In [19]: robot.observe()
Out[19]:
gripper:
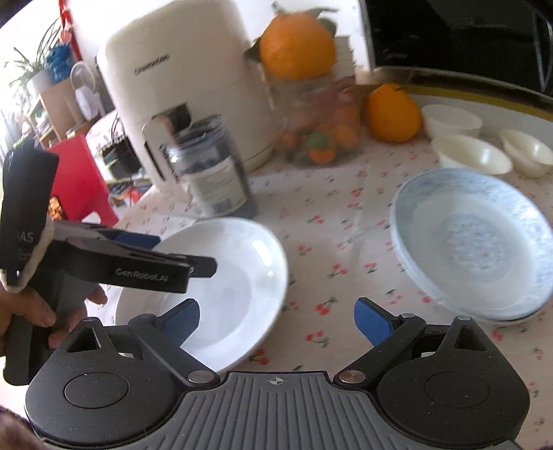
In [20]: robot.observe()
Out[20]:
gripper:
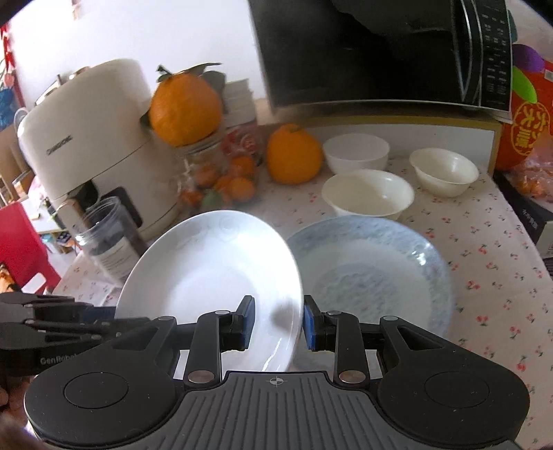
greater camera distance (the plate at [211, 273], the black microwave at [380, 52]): the black microwave
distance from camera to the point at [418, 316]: 198 millimetres
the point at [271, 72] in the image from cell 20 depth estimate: 354 millimetres
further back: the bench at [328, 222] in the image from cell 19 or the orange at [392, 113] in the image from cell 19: the orange
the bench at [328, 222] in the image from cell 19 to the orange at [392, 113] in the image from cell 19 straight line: 216 millimetres
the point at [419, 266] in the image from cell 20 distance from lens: 232 millimetres
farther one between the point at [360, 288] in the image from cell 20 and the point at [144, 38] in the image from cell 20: the point at [144, 38] in the image from cell 20
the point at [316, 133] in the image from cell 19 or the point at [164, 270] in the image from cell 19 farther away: the point at [316, 133] in the image from cell 19
